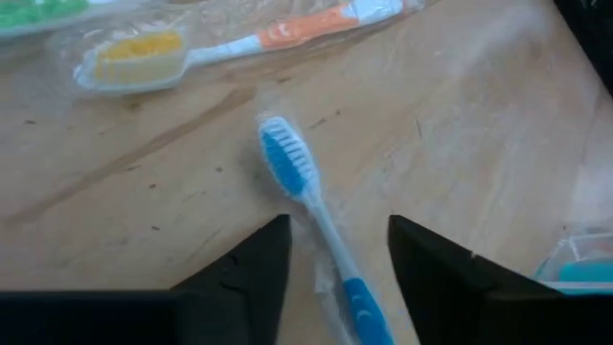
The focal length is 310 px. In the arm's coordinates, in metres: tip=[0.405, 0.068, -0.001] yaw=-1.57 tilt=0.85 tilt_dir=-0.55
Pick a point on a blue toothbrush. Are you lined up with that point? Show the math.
Blue toothbrush: pixel (306, 192)
Where the gripper would land if it went straight down: (338, 227)
Gap right in the image ≈ -0.017 m
Gap up in the image ≈ 0.009 m
Image right, in the arm's axes = (cos(yaw), sin(yaw)) = (cos(-1.57), sin(-1.57)) = (0.001, -1.000)
Image up, in the arm's axes = (-sin(yaw), cos(yaw)) = (1.000, 0.001)
Move = gap right * image right + gap up * image up = -0.017 * (0.001, -1.000) + 0.009 * (1.000, 0.001) = (0.009, 0.017) m
New position = tip + move = (0.405, 0.068) + (0.009, 0.017) = (0.414, 0.085) m
Length of the move = sqrt(0.009^2 + 0.017^2) = 0.019 m
Lined up (within 0.02 m)? 0.019 < 0.02, so yes
